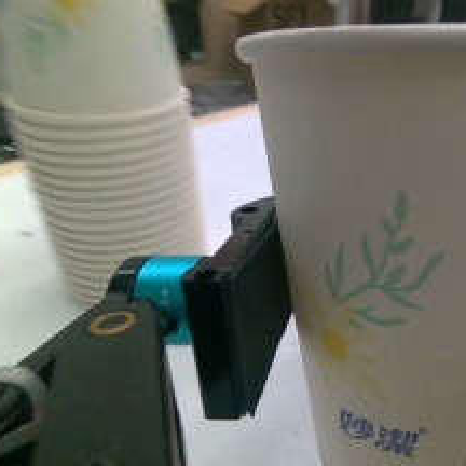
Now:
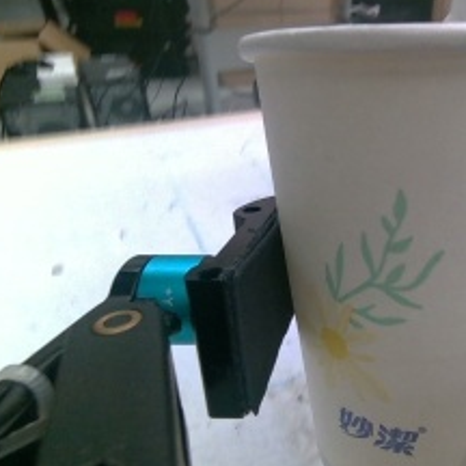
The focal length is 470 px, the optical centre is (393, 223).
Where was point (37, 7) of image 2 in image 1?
out of view
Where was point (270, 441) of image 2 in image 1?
out of view
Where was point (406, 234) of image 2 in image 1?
moved
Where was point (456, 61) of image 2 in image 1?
moved
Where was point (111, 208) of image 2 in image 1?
out of view
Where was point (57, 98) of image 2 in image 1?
out of view
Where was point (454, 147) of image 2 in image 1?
moved
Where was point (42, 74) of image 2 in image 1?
out of view
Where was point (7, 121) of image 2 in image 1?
out of view
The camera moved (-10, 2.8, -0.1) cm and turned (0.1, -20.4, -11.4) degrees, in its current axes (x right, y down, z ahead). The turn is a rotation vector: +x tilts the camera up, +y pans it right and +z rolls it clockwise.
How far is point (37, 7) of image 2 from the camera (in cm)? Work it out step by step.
In image 1: out of view, so can't triangulate
Estimated depth ~ 232.9 cm
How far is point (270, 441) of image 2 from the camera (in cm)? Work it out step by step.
In image 1: out of view, so can't triangulate
Estimated depth ~ 15.0 cm
